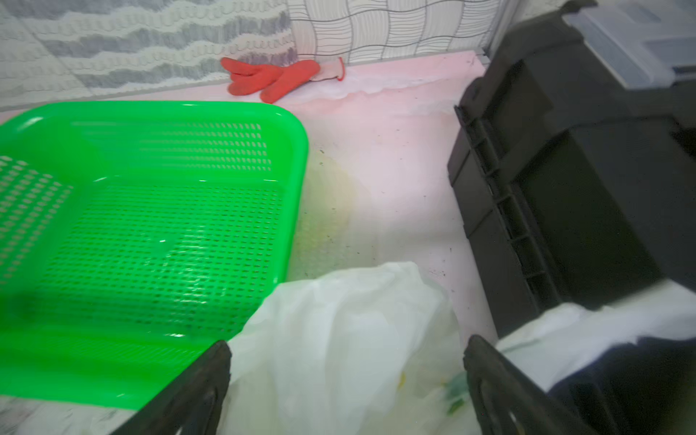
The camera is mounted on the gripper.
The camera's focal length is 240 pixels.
* **gripper lateral delta to the green basket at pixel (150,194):** 281 millimeters left
* **camera-to-green basket distance:** 349 millimeters
